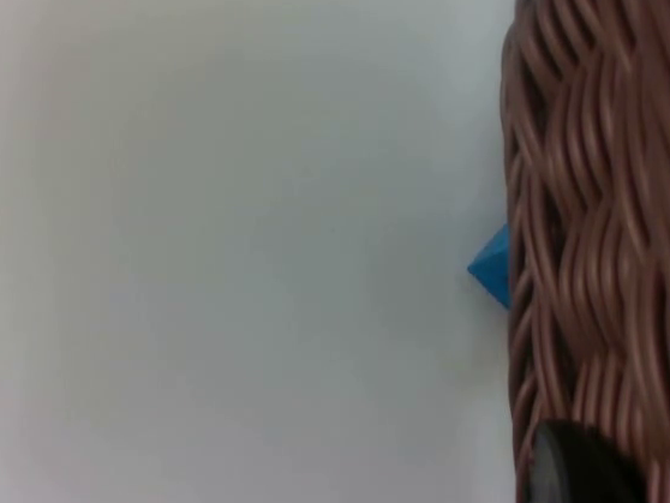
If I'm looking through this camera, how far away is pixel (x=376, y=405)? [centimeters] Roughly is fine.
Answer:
I'd say 38 centimeters.
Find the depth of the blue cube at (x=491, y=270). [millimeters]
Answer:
412 millimeters, roughly.
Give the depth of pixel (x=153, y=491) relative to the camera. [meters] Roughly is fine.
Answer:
Approximately 0.34 meters.
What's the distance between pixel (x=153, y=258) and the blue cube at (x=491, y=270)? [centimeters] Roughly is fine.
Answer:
About 18 centimeters, straight-line.
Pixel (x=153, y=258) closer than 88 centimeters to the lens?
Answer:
yes
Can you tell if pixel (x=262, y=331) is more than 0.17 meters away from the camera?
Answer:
yes
